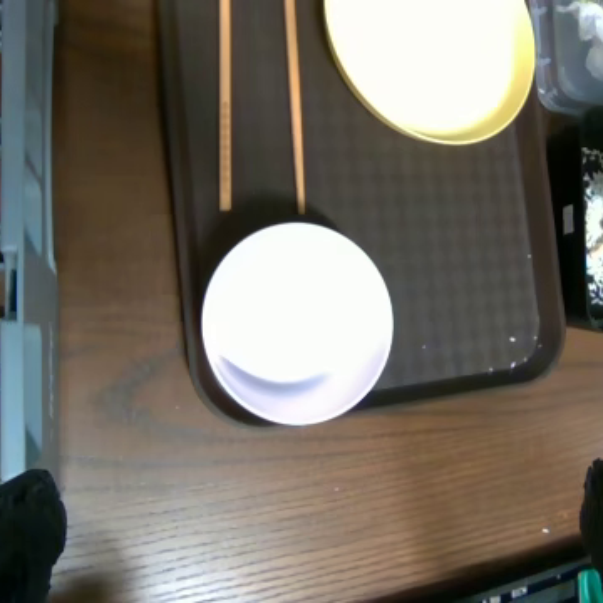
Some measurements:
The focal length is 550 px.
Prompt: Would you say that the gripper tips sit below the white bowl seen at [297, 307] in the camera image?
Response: yes

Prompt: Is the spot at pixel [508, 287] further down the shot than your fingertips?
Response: no

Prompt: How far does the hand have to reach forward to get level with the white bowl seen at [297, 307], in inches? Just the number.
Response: 10.0

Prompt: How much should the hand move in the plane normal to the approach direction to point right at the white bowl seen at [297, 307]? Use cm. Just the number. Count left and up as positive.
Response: (+1.0, -9.1)

